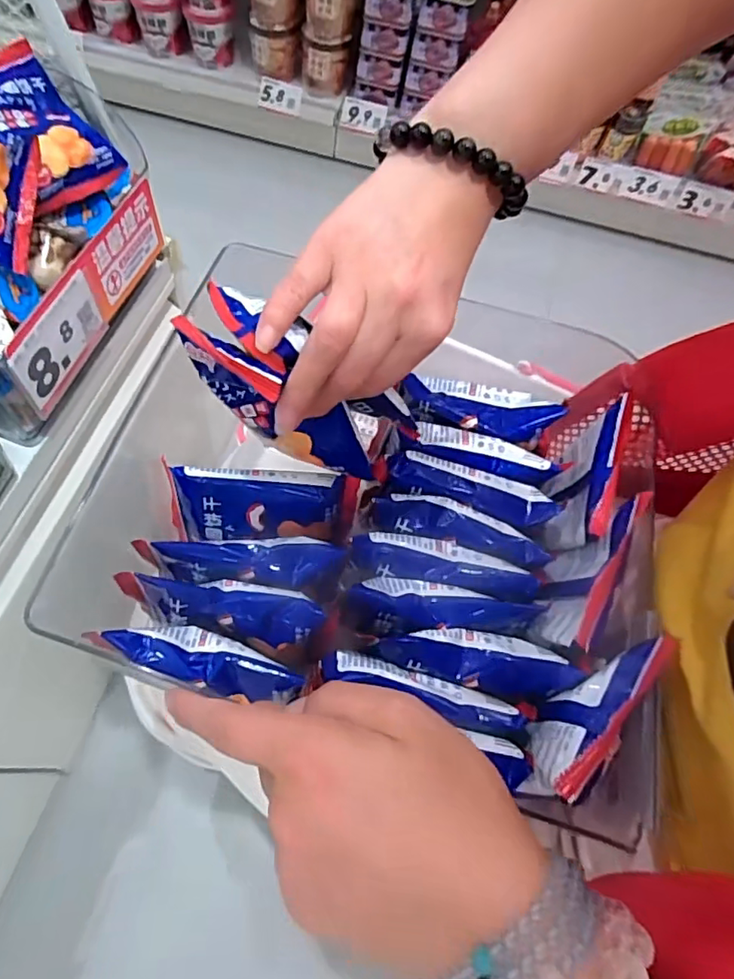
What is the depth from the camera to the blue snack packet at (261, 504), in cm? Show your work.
Edges: (173, 503), (356, 503)
Actual size across the line of sight ≈ 10.9 cm
Size in pixels = 356 − 173 = 183 px
Focal length ≈ 570 px
Depth = focal length × actual size / size in pixels = 570 × 10.9 / 183 = 34.0 cm
